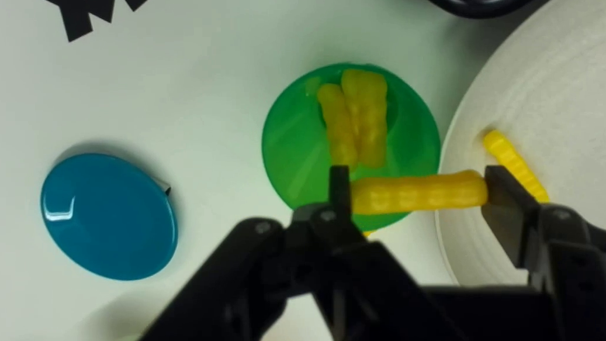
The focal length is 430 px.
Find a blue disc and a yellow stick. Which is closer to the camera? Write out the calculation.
Blue disc: at (108, 216), depth: about 29.9 cm
Yellow stick: at (426, 194), depth: about 14.9 cm
Comparison: 14.9 < 29.9
Closer: yellow stick
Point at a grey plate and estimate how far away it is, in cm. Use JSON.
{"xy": [602, 100], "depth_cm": 24.2}
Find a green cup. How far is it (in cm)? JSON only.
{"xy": [293, 158], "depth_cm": 21.9}
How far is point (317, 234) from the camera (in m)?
0.116
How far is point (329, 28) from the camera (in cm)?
24.8
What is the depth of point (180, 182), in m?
0.291
